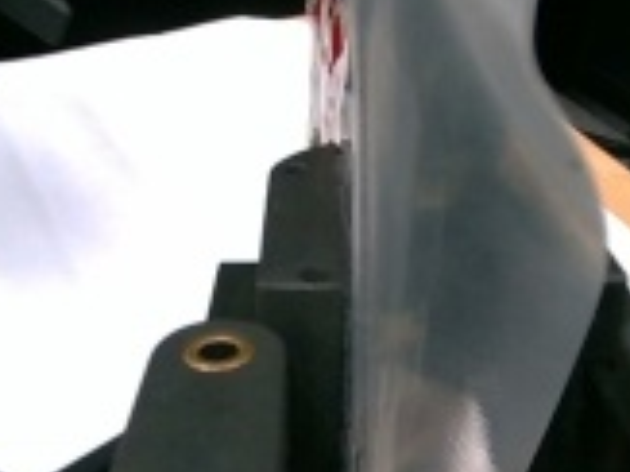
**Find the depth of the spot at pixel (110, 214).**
The camera is 52.5 centimetres from the spot at pixel (110, 214).

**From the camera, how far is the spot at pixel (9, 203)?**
52.6 centimetres from the camera.

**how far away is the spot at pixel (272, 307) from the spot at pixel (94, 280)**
42.0 centimetres or so.

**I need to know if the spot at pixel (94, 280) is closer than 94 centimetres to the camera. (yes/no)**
Yes

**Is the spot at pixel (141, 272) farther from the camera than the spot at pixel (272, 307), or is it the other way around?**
The spot at pixel (141, 272) is more distant.

